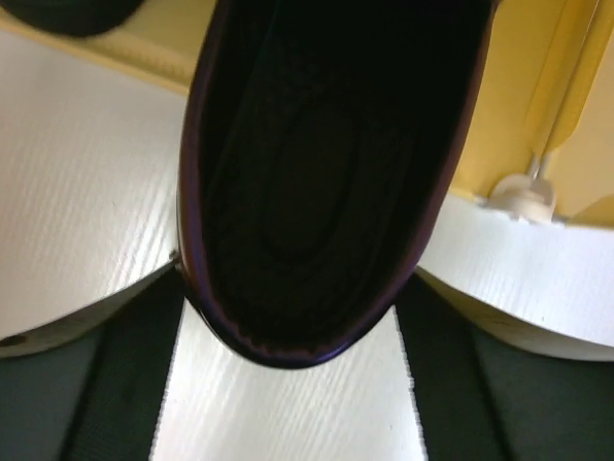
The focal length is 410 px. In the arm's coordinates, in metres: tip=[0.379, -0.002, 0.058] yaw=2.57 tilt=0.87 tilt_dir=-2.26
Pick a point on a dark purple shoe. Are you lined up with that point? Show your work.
Dark purple shoe: at (338, 76)
Spot straight below the gripper: (279, 259)
Error right in the image ≈ 0.028 m
Error up in the image ≈ 0.080 m
Image right, in the arm's axes = (cos(yaw), sin(yaw)) = (cos(2.57), sin(2.57)) = (-0.841, 0.541)
Image up, in the arm's axes = (-sin(yaw), cos(yaw)) = (-0.541, -0.841)
Move = error right × image right + error up × image up = 0.028 × (-0.841, 0.541) + 0.080 × (-0.541, -0.841) = (-0.067, -0.052) m
Goal = tip + move = (0.379, -0.002) + (-0.067, -0.052) = (0.312, -0.054) m
Length of the move = √((-0.067)² + (-0.052)²) = 0.085 m
Lined up (within 0.02 m)? 0.085 ≥ 0.02, so no
